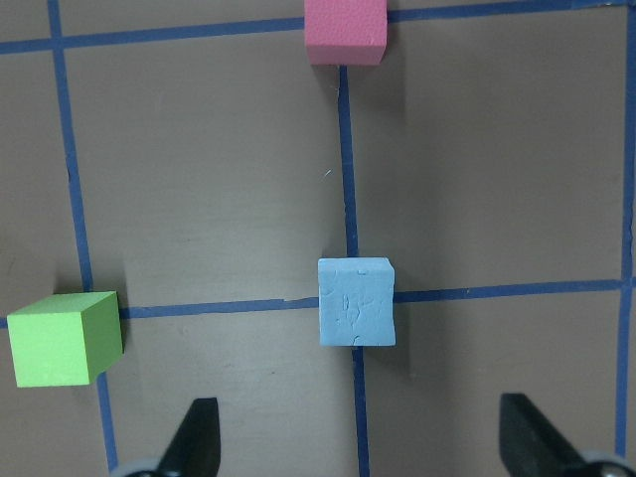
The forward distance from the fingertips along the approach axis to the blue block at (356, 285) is 19cm.
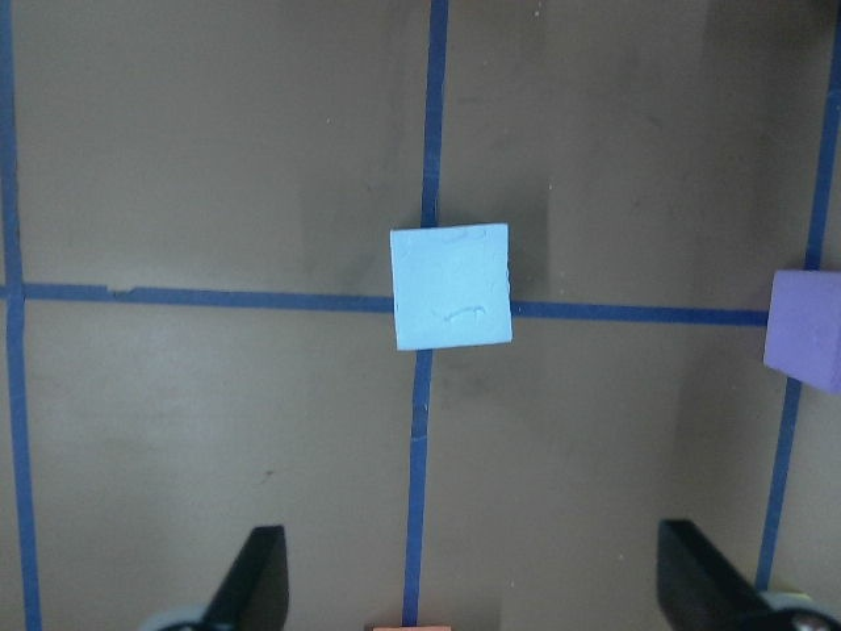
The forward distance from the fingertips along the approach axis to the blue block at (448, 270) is 16cm.
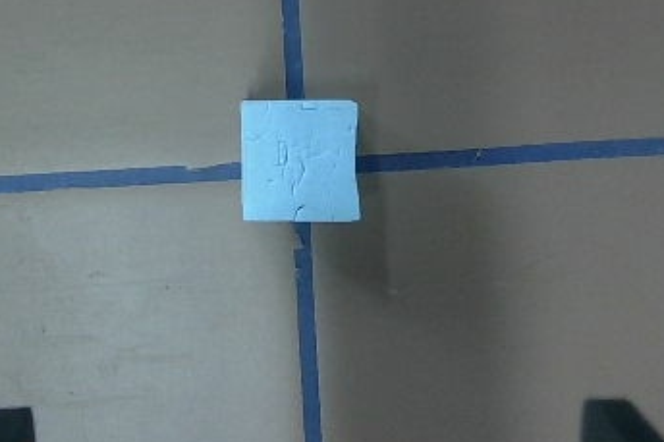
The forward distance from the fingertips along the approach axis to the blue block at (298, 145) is 29cm.
